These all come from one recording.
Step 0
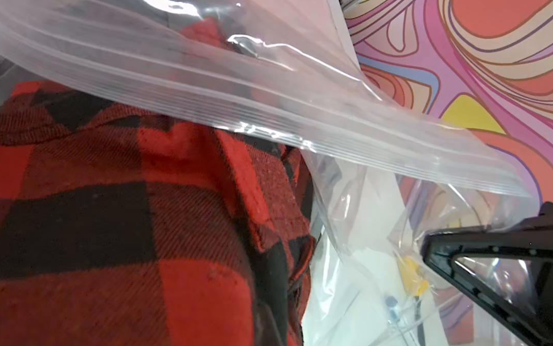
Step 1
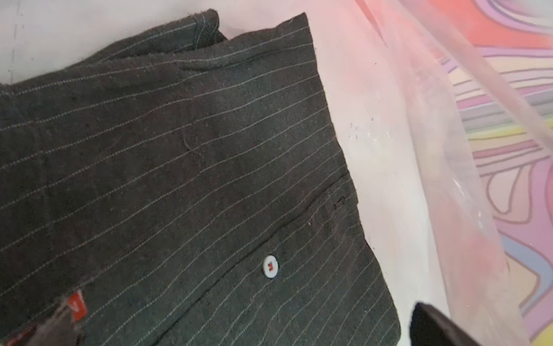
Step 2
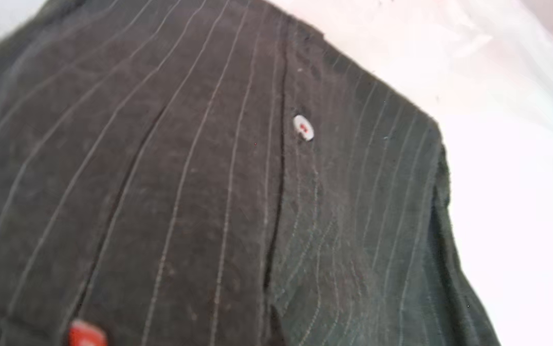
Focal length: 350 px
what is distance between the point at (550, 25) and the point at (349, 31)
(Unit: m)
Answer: A straight line from the point at (550, 25) to the point at (349, 31) would be 0.294 m long.
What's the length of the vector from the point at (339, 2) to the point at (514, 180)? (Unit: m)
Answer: As the crow flies, the point at (339, 2) to the point at (514, 180) is 0.213 m.
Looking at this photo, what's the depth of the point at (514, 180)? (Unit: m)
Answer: Measured from the camera, the point at (514, 180) is 0.329 m away.
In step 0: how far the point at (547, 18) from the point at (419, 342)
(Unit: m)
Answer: The point at (547, 18) and the point at (419, 342) sit about 0.520 m from each other.
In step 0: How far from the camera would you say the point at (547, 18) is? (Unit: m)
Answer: The distance from the camera to the point at (547, 18) is 0.573 m.
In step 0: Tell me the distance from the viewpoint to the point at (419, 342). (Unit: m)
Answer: The distance between the lens and the point at (419, 342) is 0.584 m.
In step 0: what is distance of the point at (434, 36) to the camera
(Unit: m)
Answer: The point at (434, 36) is at a depth of 0.684 m.
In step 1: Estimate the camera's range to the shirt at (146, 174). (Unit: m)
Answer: The shirt at (146, 174) lies at roughly 0.150 m from the camera.
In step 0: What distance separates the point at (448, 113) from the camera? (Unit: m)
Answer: The estimated depth of the point at (448, 113) from the camera is 0.683 m.
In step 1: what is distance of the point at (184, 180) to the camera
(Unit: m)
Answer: The z-distance from the camera to the point at (184, 180) is 0.165 m.
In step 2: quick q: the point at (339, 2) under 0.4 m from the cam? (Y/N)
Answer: Y.
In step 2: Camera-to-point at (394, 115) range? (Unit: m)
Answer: The point at (394, 115) lies at roughly 0.271 m from the camera.
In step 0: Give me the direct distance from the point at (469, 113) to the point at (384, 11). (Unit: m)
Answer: The point at (469, 113) and the point at (384, 11) are 0.267 m apart.
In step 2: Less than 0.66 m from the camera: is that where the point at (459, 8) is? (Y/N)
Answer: Y.
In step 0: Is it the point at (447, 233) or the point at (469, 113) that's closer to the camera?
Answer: Of the point at (469, 113) and the point at (447, 233), the one nearer the lens is the point at (447, 233).
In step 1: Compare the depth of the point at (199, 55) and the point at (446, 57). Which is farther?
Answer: Of the point at (199, 55) and the point at (446, 57), the one with the larger depth is the point at (446, 57).
